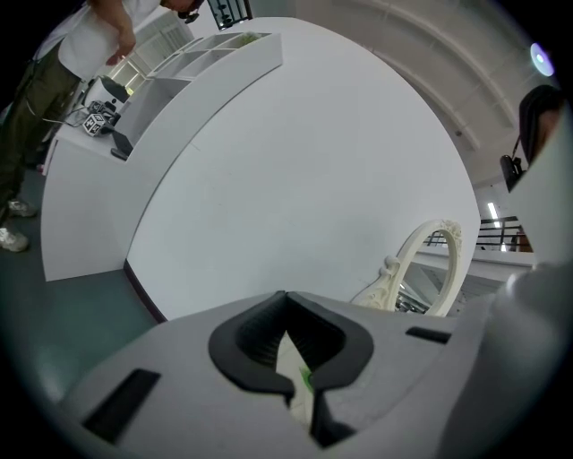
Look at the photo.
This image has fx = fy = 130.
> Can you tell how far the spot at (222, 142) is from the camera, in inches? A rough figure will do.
23 in
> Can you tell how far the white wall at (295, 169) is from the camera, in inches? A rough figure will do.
22 in
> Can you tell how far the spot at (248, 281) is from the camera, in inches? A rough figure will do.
21 in
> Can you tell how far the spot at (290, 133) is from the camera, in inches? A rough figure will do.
22 in
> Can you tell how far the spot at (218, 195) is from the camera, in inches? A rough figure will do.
22 in
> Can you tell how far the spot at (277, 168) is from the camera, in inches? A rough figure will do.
22 in
